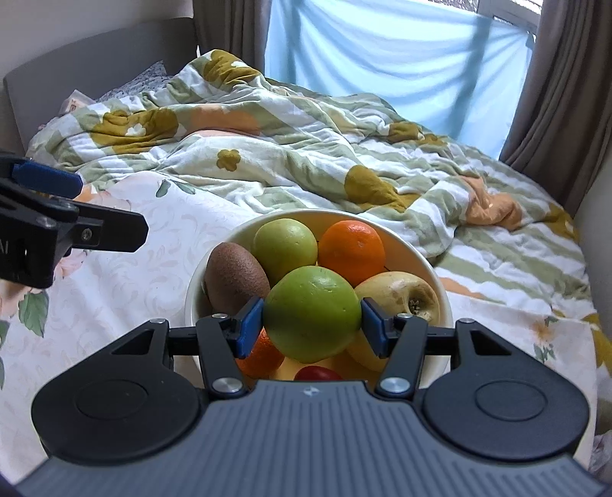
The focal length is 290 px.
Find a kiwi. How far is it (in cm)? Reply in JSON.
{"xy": [234, 276], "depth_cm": 18.1}
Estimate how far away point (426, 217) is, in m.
0.524
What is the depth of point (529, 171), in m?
0.954
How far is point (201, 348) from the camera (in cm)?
7.4
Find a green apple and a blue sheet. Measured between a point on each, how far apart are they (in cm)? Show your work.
Green apple: pixel (313, 309), depth ≈ 11.8 cm
Blue sheet: pixel (449, 68), depth ≈ 102.3 cm
Offset across the image ≈ 101.6 cm
Depth offset = 102.3 - 11.8 = 90.5 cm
Distance = sqrt(offset across the image^2 + depth offset^2) = sqrt(101.6^2 + 90.5^2) = 136.1 cm
